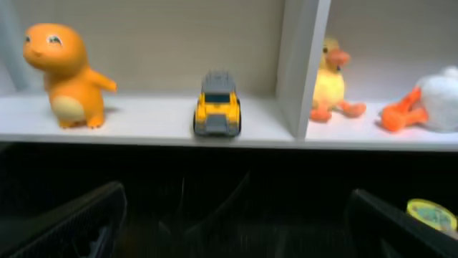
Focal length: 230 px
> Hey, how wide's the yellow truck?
Roughly 54 mm.
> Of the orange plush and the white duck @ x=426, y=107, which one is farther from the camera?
The white duck.
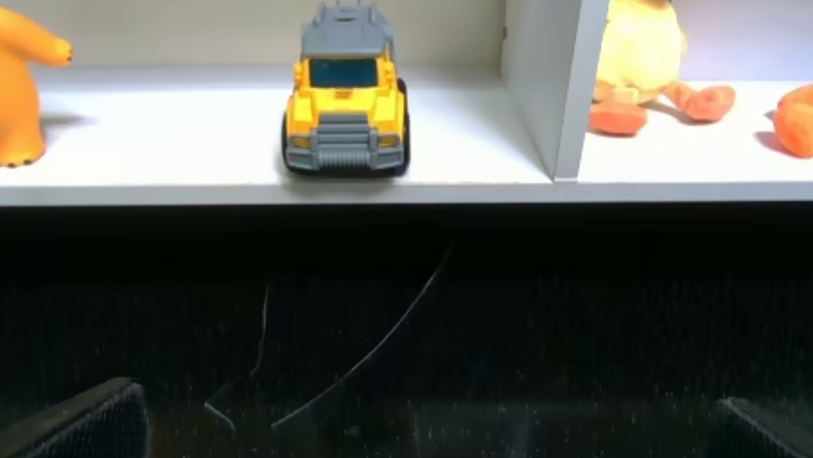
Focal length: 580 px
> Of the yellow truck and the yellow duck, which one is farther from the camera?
The yellow duck.
